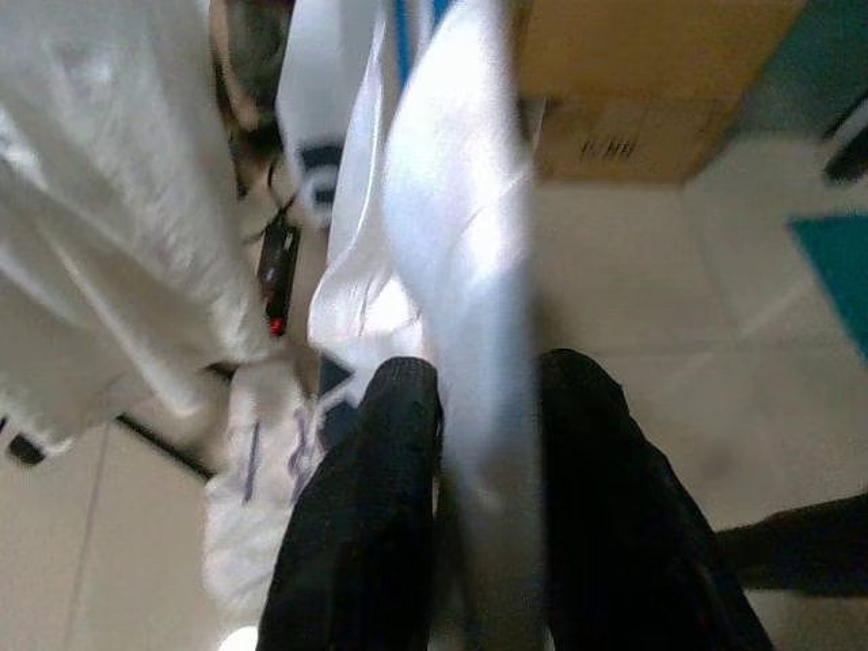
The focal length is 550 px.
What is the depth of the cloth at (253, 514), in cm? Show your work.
True size ≈ 35.7 cm
Opposite edges: (230, 610), (291, 362)
Size in pixels = √((291 − 230)² + (610 − 362)²) = 255 px
Distance = focal length × true size / size in pixels = 550 × 35.7 / 255 = 77.0 cm
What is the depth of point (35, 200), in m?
0.349
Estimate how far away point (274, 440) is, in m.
0.824
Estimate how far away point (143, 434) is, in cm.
84.8
